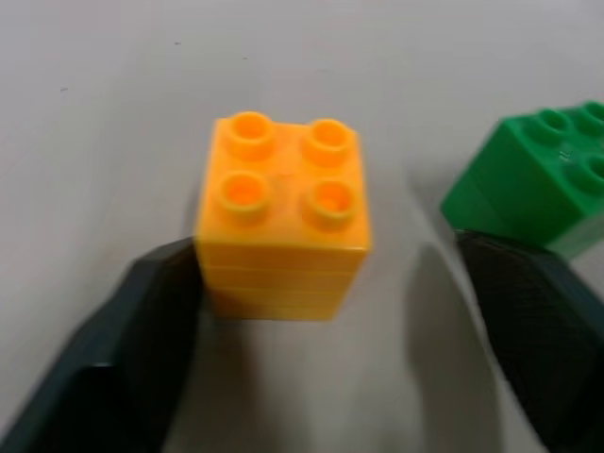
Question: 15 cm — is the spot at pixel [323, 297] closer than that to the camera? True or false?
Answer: True.

